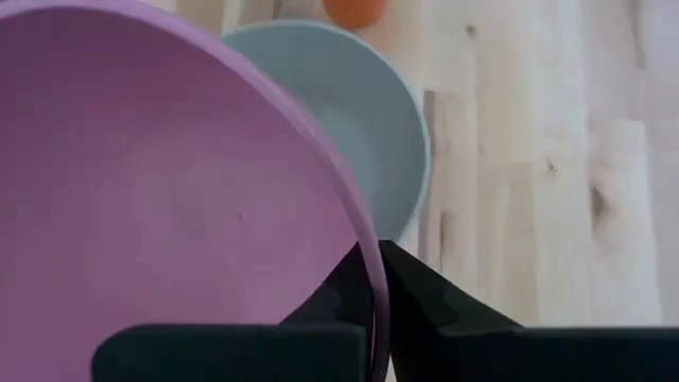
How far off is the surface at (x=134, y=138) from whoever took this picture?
Approx. 119 millimeters
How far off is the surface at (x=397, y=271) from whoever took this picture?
Approx. 81 millimeters
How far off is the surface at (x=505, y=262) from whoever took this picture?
Approx. 257 millimeters
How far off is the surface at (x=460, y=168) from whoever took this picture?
Approx. 272 millimeters
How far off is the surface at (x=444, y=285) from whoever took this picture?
Approx. 73 millimeters
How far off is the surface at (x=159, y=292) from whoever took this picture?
Approx. 134 millimeters
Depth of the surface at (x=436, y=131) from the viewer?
Approx. 278 millimeters
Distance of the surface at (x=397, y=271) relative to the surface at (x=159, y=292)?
Approx. 102 millimeters
